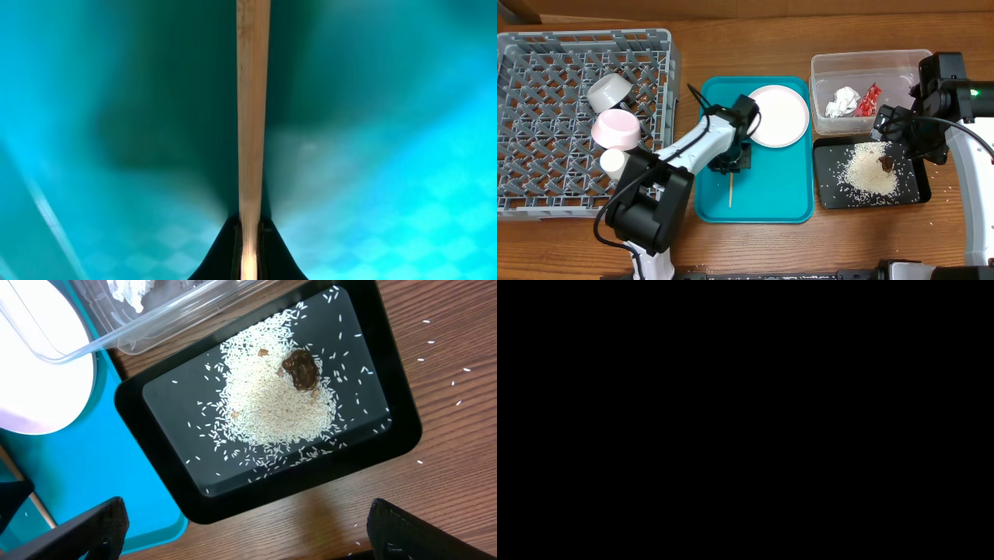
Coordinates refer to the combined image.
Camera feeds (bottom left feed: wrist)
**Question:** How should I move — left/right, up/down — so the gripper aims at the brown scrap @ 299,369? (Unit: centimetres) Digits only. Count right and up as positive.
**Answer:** +5.3, +1.1

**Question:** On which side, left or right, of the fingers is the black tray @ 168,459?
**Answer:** left

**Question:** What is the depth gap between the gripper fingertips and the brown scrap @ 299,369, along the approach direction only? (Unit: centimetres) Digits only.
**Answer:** 18.1

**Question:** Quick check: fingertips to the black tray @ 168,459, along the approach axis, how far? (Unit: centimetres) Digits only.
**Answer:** 18.6

